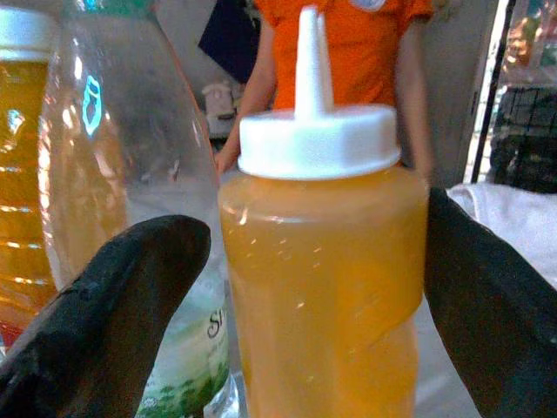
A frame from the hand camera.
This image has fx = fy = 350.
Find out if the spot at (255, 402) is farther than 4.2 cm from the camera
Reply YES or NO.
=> YES
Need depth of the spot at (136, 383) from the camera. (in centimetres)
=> 7 cm
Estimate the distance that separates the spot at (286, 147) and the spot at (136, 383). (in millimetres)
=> 56 mm
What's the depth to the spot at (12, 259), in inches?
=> 5 in
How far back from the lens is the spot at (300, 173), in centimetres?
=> 7 cm
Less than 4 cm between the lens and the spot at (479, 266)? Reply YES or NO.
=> NO
